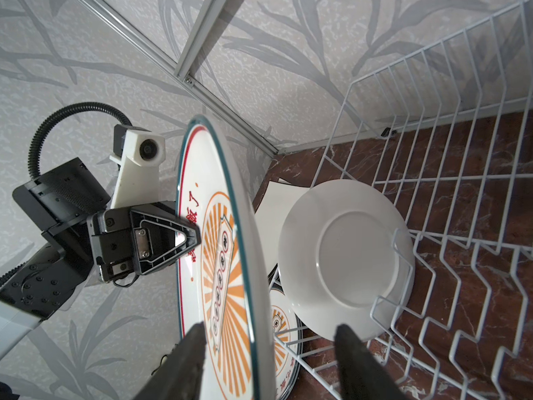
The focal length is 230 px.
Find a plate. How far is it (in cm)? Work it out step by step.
Position in the image: (341, 266)
Edges: (278, 260), (400, 259)
Size in the image = √((400 − 278)² + (260 − 259)²) = 122 px
Actual size ≈ 16.0 cm
Depth = focal length × actual size ÷ size in the image = 230 × 16.0 ÷ 122 = 30.2 cm
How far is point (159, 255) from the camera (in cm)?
23.0
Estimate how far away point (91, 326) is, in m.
0.65
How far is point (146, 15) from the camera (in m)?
0.56
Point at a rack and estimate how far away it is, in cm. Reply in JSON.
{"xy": [469, 100], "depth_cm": 37.2}
